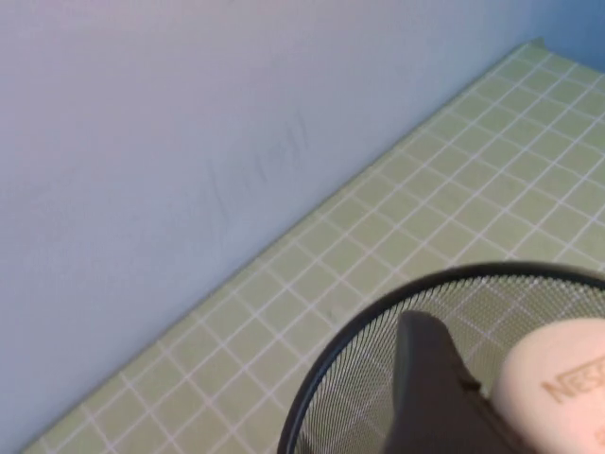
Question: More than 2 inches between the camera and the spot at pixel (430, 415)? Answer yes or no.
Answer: Yes.

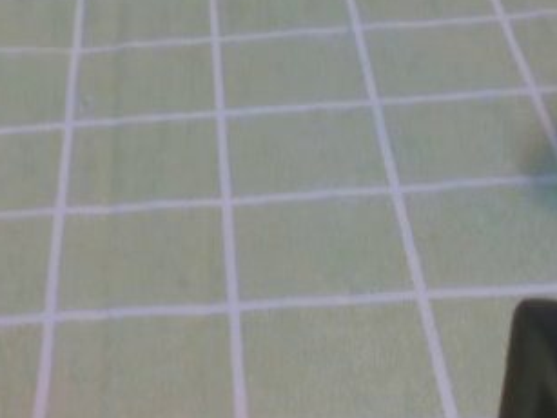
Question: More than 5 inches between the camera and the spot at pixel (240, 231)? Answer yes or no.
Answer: Yes.

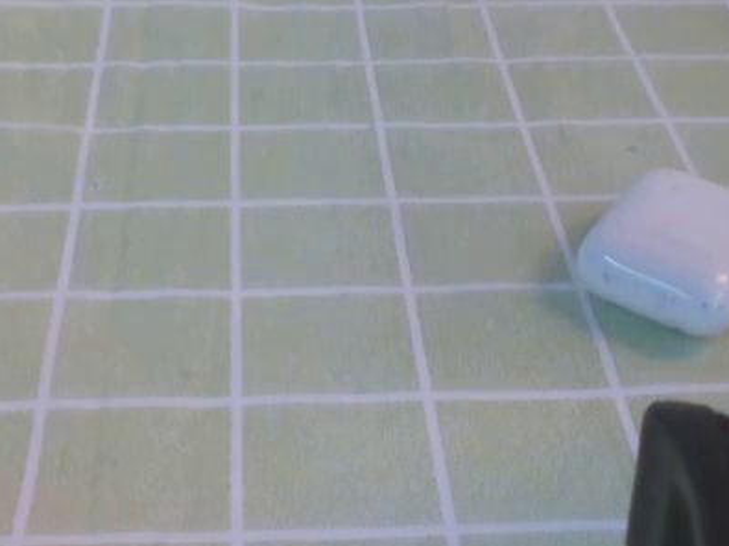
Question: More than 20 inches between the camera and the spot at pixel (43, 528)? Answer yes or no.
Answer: No.

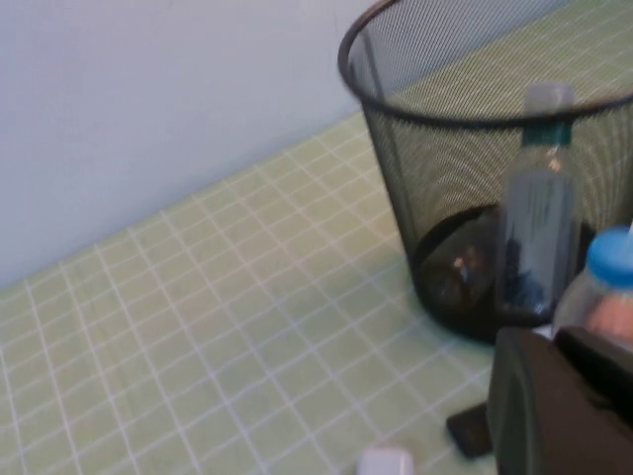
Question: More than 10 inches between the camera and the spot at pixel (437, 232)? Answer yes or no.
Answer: Yes.

